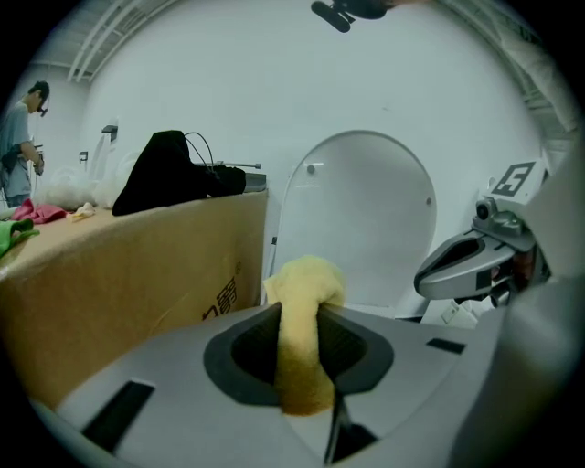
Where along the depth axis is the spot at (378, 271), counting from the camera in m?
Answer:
0.284
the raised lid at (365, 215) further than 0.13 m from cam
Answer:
yep
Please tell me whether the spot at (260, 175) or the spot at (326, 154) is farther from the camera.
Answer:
spot at (260, 175)
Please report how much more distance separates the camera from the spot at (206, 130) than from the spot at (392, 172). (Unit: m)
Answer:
0.203
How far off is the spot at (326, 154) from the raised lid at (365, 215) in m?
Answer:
0.143
